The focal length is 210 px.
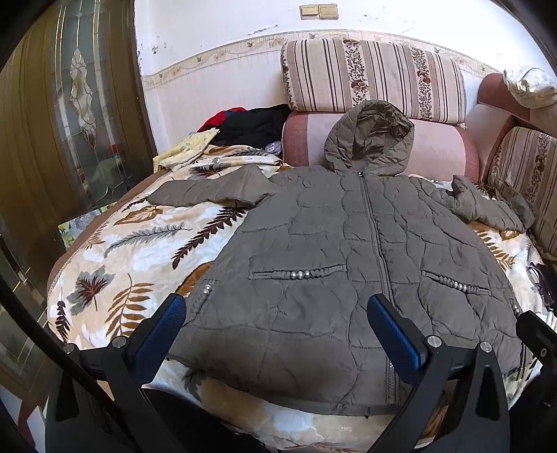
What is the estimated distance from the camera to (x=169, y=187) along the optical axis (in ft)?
2.057

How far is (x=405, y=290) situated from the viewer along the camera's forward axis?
244 mm

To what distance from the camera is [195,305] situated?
0.257 m

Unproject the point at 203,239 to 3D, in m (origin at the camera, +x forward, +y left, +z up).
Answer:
(0.419, 0.150, -0.013)

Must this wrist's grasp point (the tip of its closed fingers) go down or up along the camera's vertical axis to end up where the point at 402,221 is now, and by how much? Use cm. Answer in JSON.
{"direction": "up", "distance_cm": 5.8}

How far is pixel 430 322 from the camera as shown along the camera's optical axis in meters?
0.195

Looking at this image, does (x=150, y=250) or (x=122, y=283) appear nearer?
(x=122, y=283)

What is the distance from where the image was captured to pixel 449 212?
37.8 cm

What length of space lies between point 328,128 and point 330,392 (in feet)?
2.422

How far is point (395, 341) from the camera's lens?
0.072 metres

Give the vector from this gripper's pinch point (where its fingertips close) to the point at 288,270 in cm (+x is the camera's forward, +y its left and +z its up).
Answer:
(16.8, -1.6, -1.9)

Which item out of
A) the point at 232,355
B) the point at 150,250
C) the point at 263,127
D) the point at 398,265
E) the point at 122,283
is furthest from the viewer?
the point at 263,127

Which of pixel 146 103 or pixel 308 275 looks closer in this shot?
pixel 308 275

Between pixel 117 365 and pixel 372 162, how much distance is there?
26.63 inches

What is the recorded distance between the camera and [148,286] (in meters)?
0.319

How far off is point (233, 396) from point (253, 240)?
9.73 inches

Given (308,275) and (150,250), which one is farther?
(150,250)

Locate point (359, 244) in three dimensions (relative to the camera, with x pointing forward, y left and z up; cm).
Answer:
(33.8, -13.7, -1.9)

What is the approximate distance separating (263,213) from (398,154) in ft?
1.498

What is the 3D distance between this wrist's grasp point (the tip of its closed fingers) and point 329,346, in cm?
12.3

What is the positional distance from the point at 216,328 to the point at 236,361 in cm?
4.9

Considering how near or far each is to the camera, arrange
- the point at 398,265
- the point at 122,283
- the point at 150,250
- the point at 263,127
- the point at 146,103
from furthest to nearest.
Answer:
1. the point at 146,103
2. the point at 263,127
3. the point at 150,250
4. the point at 122,283
5. the point at 398,265

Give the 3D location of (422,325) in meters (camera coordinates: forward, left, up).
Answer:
(0.194, -0.173, -0.110)

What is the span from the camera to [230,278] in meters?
0.294

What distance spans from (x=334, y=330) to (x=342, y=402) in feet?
0.273

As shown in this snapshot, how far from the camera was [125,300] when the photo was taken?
0.295 metres

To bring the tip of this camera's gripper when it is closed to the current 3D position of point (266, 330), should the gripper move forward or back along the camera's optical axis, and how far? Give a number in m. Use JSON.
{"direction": "forward", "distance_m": 0.090}
